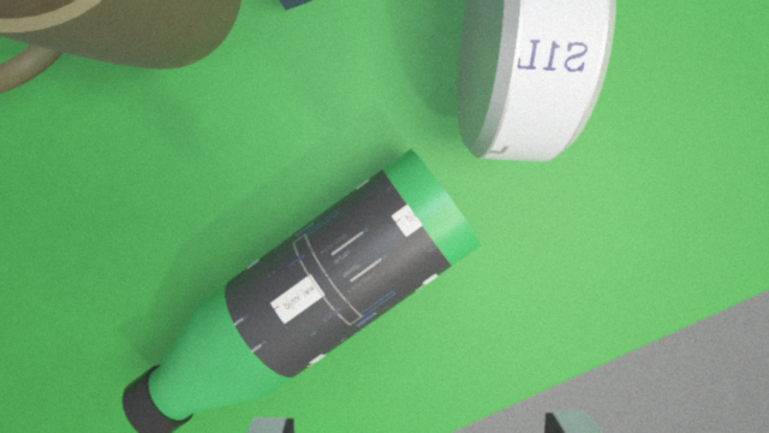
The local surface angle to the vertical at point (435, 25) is 90 degrees.
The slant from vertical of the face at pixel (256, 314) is 67 degrees.
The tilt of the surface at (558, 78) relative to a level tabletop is 23 degrees.
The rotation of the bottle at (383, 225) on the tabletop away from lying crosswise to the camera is 36 degrees.
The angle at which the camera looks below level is 81 degrees.
